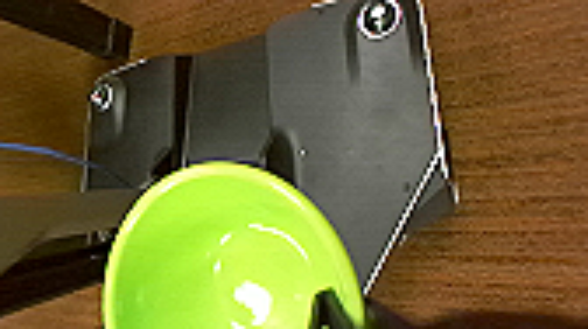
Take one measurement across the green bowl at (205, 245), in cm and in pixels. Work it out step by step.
Physical span ~ 10.0 cm
Opposite edges: (113, 245), (341, 245)
Apparent span = 341 - 113 = 228 px
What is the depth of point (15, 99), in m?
1.125
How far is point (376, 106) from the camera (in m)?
0.422
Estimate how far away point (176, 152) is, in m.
0.557
